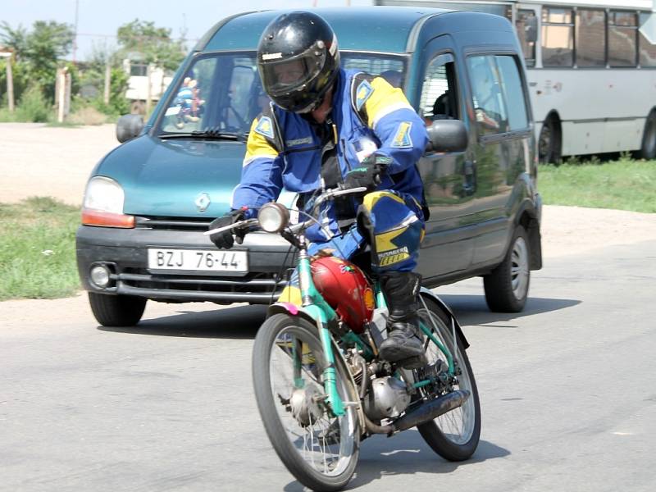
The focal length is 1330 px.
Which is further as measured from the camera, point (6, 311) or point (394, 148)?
point (6, 311)

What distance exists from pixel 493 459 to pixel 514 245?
4813 millimetres

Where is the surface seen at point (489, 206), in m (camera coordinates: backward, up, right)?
(-9.46, 0.28, 1.15)

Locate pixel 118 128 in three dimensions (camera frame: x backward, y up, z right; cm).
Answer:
(-917, 81, -144)

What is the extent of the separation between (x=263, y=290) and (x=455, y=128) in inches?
58.3

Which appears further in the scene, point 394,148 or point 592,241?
point 592,241

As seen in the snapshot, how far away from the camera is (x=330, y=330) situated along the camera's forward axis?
4754 mm

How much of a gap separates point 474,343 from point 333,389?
12.6ft

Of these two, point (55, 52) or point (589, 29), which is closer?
point (589, 29)

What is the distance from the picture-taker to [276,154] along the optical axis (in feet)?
16.6

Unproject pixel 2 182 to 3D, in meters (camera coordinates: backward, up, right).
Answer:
(-19.14, 0.91, -4.69)

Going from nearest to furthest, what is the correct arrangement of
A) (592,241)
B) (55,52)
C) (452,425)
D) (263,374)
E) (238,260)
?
(263,374) → (452,425) → (238,260) → (592,241) → (55,52)

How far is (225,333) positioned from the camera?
8.59 meters

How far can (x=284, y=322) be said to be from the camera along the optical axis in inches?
179

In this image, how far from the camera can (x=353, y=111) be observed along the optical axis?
16.3 ft

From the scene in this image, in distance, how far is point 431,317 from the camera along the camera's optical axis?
5.37 meters

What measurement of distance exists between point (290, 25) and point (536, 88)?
20.3 m

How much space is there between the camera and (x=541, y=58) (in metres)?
24.8

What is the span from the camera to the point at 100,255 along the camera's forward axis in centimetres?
817

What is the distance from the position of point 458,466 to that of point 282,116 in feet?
5.07

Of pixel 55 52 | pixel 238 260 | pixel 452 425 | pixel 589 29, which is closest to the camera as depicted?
pixel 452 425

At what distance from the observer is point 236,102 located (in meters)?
8.97

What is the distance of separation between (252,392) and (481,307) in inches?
162
